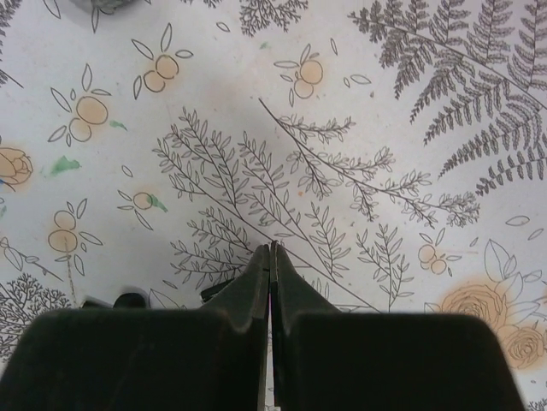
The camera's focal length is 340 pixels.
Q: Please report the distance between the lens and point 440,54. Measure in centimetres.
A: Its depth is about 14.7 cm.
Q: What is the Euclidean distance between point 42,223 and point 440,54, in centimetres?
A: Close to 19.4 cm.
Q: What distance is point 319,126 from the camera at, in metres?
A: The camera is 0.150 m from point 319,126.
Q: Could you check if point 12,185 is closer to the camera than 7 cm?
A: nope
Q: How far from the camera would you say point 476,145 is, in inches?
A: Roughly 6.2 in.
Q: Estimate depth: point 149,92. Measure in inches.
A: 5.6 in or so.
